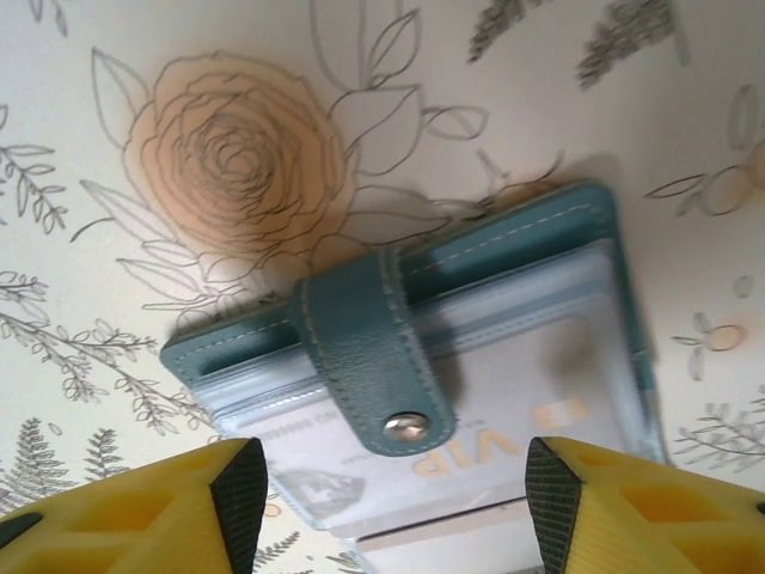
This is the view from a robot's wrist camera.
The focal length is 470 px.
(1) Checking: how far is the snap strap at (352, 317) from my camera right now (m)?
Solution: 0.086 meters
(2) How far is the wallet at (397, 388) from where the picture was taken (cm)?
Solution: 9.2 centimeters
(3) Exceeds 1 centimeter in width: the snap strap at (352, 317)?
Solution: yes
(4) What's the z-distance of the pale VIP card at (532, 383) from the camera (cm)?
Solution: 10.3 centimeters
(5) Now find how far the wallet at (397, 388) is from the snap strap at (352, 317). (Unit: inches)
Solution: 0.7 inches
